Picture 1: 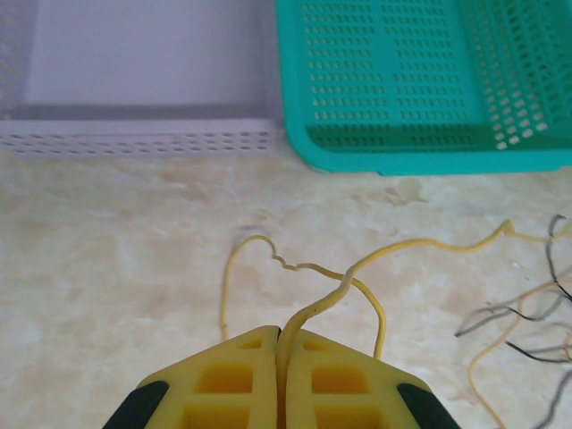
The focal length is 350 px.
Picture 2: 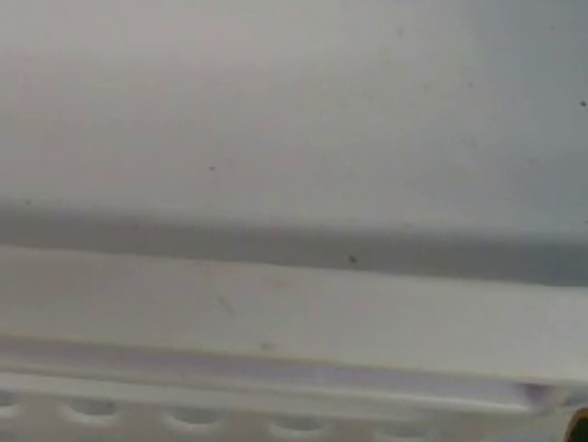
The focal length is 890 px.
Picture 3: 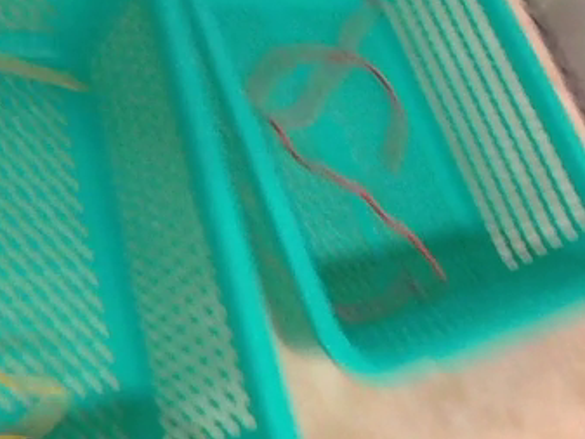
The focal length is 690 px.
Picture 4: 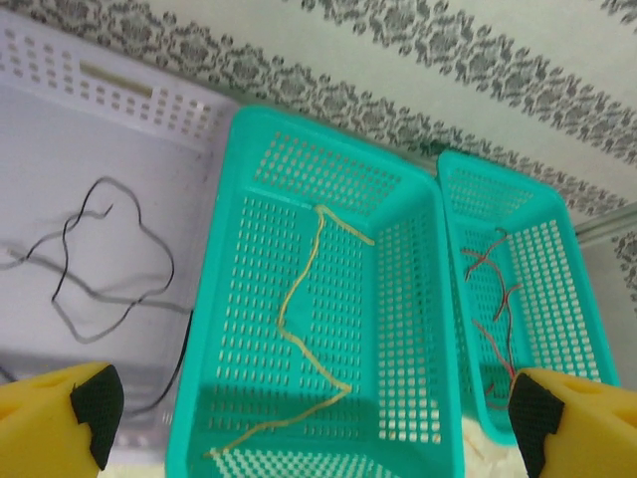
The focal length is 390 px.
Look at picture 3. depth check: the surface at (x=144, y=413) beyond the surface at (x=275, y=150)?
no
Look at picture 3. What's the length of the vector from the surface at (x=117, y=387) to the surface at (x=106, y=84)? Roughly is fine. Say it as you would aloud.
seven inches
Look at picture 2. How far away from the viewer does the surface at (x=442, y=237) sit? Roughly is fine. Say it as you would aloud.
eight inches
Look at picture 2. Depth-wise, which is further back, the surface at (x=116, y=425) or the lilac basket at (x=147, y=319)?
the surface at (x=116, y=425)
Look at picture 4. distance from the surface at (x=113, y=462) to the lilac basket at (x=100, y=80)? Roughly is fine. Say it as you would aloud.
fourteen inches
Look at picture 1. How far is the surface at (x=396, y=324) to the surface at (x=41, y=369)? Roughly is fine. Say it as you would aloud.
twelve inches
